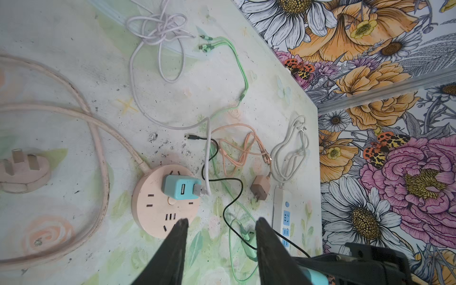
<question>Numbering them 1 and 2 from the left in this photo, which gets number 1, the white power strip or the plug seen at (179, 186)?</question>
<answer>The plug</answer>
<question>Which way, rightward or leftward in the camera's view, must the white power strip be slid to knock into the plug?</question>
<answer>Leftward</answer>
<question>Which half of the photo, left or right, would you crop off to keep the part of the pink socket board seen at (155, 215)?</question>
<answer>Right</answer>
